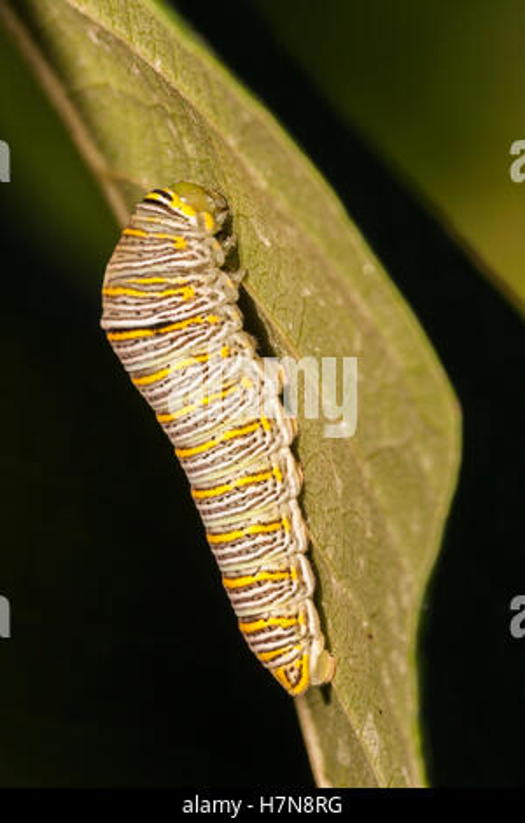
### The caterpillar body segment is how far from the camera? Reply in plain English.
Depth: 4.3 in.

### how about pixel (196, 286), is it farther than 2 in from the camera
yes

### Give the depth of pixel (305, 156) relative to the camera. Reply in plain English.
Somewhere near 3.4 in.

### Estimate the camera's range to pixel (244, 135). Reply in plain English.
Somewhere near 3.6 in.

